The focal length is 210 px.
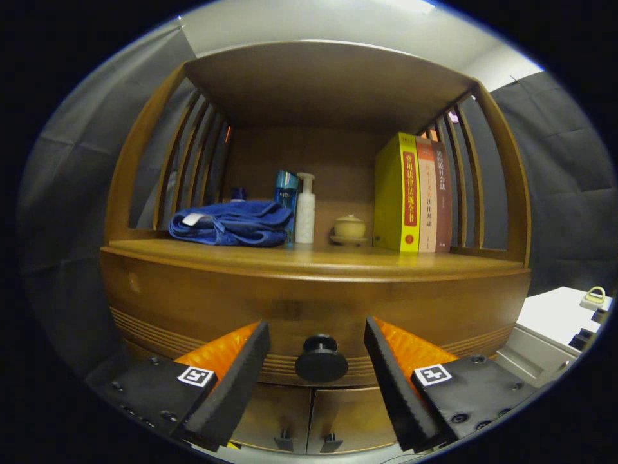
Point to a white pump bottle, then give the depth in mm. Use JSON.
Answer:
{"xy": [305, 209], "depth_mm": 497}

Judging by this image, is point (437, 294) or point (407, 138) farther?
point (407, 138)

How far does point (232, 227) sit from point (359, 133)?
0.493 m

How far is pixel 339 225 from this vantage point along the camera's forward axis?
1.544ft

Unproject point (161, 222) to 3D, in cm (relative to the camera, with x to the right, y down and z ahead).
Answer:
(-26.3, -2.3, 30.9)

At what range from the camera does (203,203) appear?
45.4 centimetres

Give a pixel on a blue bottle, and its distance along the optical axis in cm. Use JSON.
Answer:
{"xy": [286, 187], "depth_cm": 47.5}

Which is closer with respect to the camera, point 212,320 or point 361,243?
point 212,320

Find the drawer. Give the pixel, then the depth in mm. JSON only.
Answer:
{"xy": [313, 309], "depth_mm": 167}

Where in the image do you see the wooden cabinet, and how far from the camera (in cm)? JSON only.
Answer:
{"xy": [159, 303], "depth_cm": 17.0}

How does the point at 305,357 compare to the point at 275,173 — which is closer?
the point at 305,357

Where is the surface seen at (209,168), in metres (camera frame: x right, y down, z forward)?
(-0.244, -0.179, 0.455)

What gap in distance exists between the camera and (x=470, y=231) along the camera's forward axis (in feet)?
1.072

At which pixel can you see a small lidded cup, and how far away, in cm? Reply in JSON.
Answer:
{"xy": [349, 229], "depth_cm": 46.0}

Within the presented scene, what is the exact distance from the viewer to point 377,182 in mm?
517

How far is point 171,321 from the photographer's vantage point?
0.169m

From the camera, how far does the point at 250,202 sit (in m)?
0.351

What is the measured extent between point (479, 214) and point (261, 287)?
36.4 centimetres

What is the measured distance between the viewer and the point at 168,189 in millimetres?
324

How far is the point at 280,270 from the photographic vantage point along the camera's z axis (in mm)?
175

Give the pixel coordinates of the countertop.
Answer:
(313, 258)

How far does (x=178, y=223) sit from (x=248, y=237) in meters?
0.134

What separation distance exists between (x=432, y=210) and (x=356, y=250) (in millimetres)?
184
